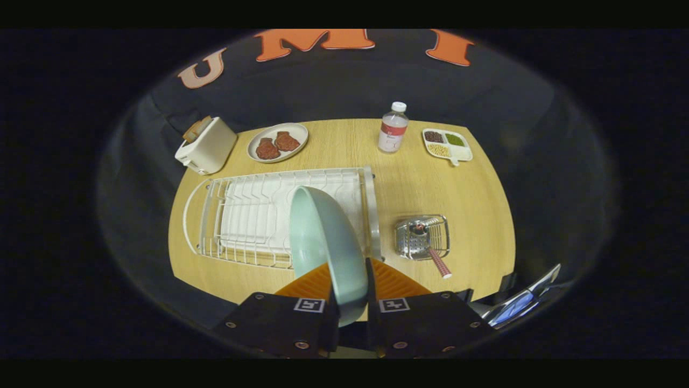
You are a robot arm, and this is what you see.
how far past the perforated steel basket @ column 409, row 245 is the spot at column 352, row 119, depth-wise
Answer in a sentence.
Answer: Along the optical axis, the spot at column 352, row 119 is offset behind the perforated steel basket @ column 409, row 245 by 16.3 centimetres.
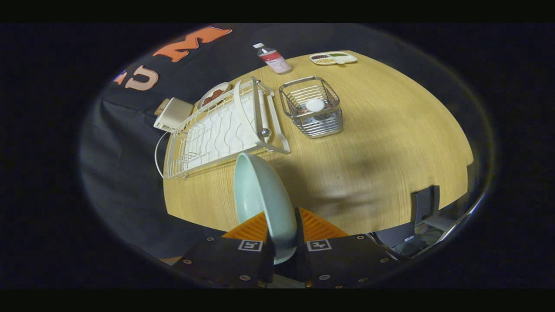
how far past the wooden table @ column 381, row 164 is the white box @ column 173, row 113, depth-wise
Answer in a sentence.
Answer: Along the optical axis, the white box @ column 173, row 113 is offset behind the wooden table @ column 381, row 164 by 26.5 centimetres.
